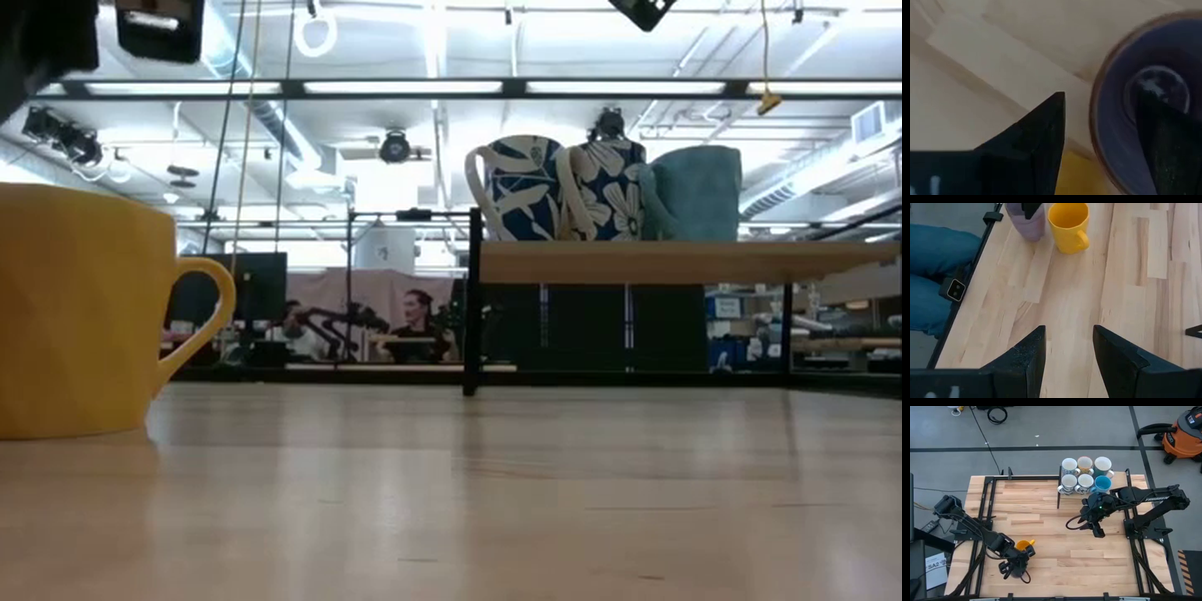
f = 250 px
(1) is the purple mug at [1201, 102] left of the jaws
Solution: Nope.
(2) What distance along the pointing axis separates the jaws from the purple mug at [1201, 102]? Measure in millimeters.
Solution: 20 mm.
